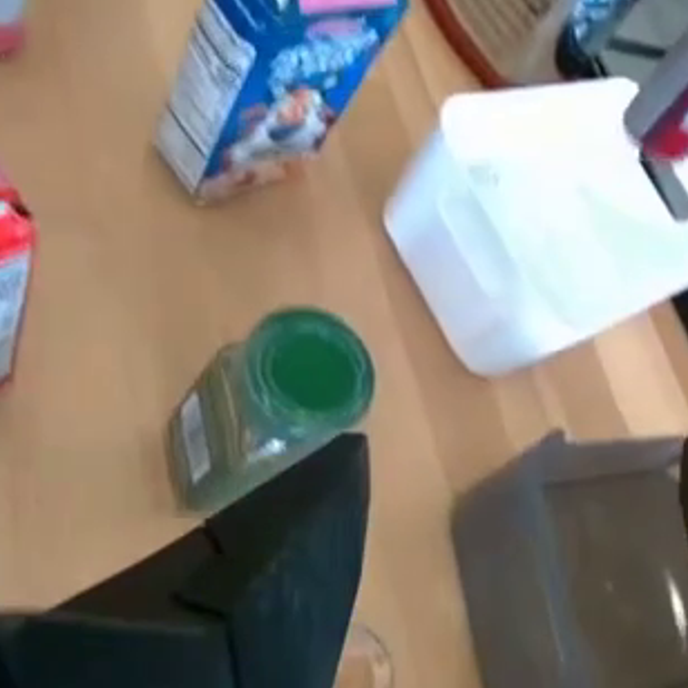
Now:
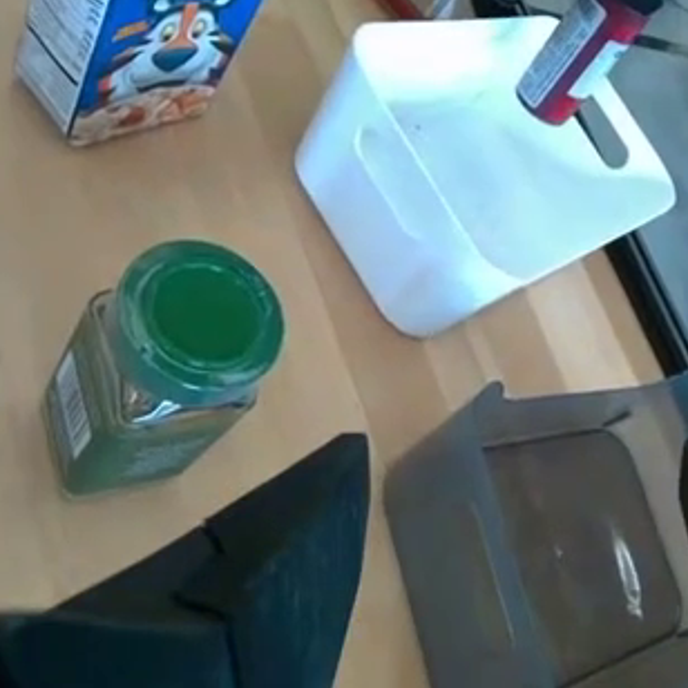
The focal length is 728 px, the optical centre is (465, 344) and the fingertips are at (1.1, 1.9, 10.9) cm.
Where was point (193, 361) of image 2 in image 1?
[300, 410]
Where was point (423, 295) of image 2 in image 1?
[495, 342]
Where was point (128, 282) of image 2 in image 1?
[251, 344]
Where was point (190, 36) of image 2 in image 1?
[301, 113]
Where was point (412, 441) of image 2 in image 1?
[479, 475]
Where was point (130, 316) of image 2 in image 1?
[252, 372]
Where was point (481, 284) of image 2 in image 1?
[549, 336]
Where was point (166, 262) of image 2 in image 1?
[283, 328]
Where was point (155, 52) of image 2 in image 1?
[270, 127]
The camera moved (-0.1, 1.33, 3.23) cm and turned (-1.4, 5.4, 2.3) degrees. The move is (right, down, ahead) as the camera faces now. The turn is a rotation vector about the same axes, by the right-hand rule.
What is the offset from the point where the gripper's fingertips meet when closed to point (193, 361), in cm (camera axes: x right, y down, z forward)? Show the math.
In image 1: (300, 410)
Lens distortion: small
With the camera's turn undone = (300, 410) rotated by (1.4, -5.4, -2.3) degrees = (229, 402)
Disparity in y = 402 − 361 = 41 px
Pixels from centre = 402 − 344 = 58 px
Depth = (focal length × move down − pixels from centre × move ahead) / disparity = (728 × 1.33 − 58 × 3.23) / 41 = (968.24 − 187.34) / 41 = 780.9 / 41 = 19.0 cm
Right of the camera = (x − centre x) × depth / focal length = (193 − 465) × 19.0 / 728 = -7.1 cm
Down from the camera = (y − centre y) × depth / focal length = (361 − 344) × 19.0 / 728 = 0.4 cm
From the fingertips = (right, down, depth) − fingertips = (-7.1, 0.4, 19.0) − (1.1, 1.9, 10.9) = (-8.2, -1.5, 8.1) cm
Between the fingers? no
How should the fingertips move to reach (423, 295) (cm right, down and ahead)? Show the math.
In image 1: (495, 342)
Lens distortion: small
With the camera's turn undone = (495, 342) rotated by (1.4, -5.4, -2.3) degrees = (426, 324)
Disparity in y = 324 − 295 = 29 px
Pixels from centre = 324 − 344 = -20 px
Depth = (focal length × move down − pixels from centre × move ahead) / disparity = (728 × 1.33 − (-20) × 3.23) / 29 = (968.24 − (-64.6)) / 29 = 1032.84 / 29 = 35.6 cm
Right of the camera = (x − centre x) × depth / focal length = (423 − 465) × 35.6 / 728 = -2.1 cm
Down from the camera = (y − centre y) × depth / focal length = (295 − 344) × 35.6 / 728 = -2.4 cm
From the fingertips = (right, down, depth) − fingertips = (-2.1, -2.4, 35.6) − (1.1, 1.9, 10.9) = (-3.2, -4.3, 24.7) cm
Between the fingers? no
